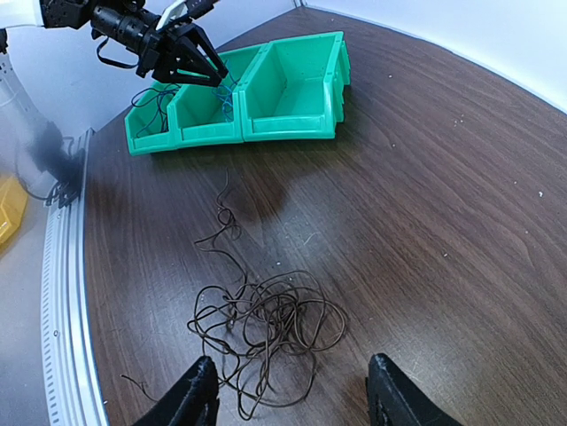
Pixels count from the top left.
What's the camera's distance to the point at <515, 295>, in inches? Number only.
8.0

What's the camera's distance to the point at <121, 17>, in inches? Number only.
11.2

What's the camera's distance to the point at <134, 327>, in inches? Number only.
12.1

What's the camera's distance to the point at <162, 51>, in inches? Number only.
12.2

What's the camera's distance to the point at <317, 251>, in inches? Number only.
11.6

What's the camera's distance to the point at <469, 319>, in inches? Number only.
8.3

